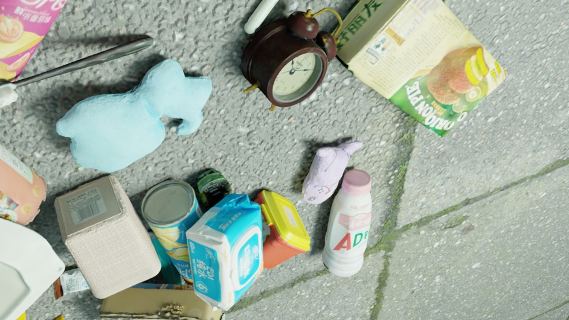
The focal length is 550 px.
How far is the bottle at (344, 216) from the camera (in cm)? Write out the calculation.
Opposite edges: (359, 169), (339, 276)
Real span: about 17.0 cm
Span in the image = sqrt((359 - 339)^2 + (276 - 169)^2) = 109 px
Distance from the camera = focal length * real span / span in the image = 550 * 17.0 / 109 = 85.8 cm
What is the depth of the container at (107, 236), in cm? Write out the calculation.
Opposite edges: (80, 185), (130, 287)
Real span: about 13.5 cm
Span in the image = sqrt((130 - 80)^2 + (287 - 185)^2) = 114 px
Distance from the camera = focal length * real span / span in the image = 550 * 13.5 / 114 = 65.1 cm
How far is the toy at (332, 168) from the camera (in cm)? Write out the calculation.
Opposite edges: (349, 140), (310, 203)
Real span: about 10.3 cm
Span in the image = sqrt((349 - 310)^2 + (203 - 140)^2) = 74 px
Distance from the camera = focal length * real span / span in the image = 550 * 10.3 / 74 = 76.6 cm
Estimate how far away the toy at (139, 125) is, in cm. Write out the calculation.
Opposite edges: (71, 152), (211, 82)
Real span: about 16.5 cm
Span in the image = sqrt((211 - 71)^2 + (152 - 82)^2) = 157 px
Distance from the camera = focal length * real span / span in the image = 550 * 16.5 / 157 = 57.8 cm
